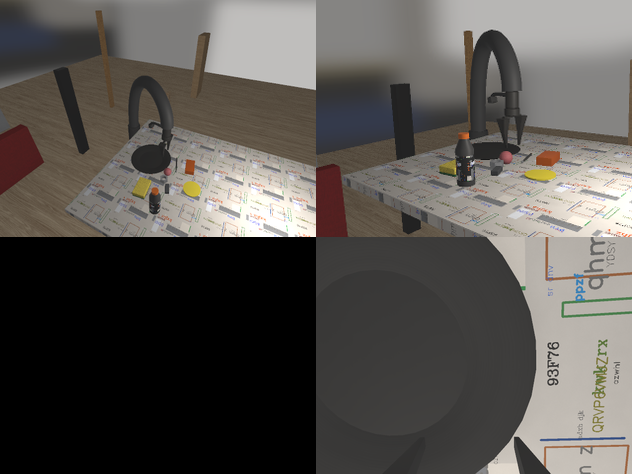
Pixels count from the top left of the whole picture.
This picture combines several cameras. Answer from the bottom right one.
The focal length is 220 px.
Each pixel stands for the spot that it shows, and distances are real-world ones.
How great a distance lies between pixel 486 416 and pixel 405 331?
0.303 feet

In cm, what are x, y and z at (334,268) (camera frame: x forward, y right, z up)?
(16.3, -10.2, 6.3)

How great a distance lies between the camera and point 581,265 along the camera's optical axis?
15.9cm

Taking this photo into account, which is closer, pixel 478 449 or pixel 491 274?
pixel 491 274

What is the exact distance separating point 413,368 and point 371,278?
7.4cm

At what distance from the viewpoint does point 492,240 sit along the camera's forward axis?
158 millimetres

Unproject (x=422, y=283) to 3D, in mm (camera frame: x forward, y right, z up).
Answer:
(164, -37, 53)

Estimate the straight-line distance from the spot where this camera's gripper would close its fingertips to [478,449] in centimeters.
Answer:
1.6

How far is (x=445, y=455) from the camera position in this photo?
18.7cm

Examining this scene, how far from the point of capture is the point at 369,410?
0.624ft

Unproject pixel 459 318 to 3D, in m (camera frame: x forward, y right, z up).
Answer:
(0.167, -0.011, 0.028)

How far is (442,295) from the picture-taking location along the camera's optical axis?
0.538 ft

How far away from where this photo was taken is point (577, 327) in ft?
0.553

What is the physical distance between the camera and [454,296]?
162mm

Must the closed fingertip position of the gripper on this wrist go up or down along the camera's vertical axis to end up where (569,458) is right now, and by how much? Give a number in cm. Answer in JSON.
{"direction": "down", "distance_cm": 2.5}

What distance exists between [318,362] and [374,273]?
0.087 metres

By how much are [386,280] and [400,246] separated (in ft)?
0.090

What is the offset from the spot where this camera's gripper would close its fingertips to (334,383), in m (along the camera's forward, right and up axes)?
(0.016, -0.112, 0.043)

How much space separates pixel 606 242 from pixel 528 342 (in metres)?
0.088

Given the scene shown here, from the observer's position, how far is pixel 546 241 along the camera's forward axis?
0.156 metres

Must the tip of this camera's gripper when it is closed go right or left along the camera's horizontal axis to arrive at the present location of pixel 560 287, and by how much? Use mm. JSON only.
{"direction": "right", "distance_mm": 66}

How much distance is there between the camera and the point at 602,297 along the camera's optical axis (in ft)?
0.534

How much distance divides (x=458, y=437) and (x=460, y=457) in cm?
1.7

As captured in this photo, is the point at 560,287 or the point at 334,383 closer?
the point at 560,287
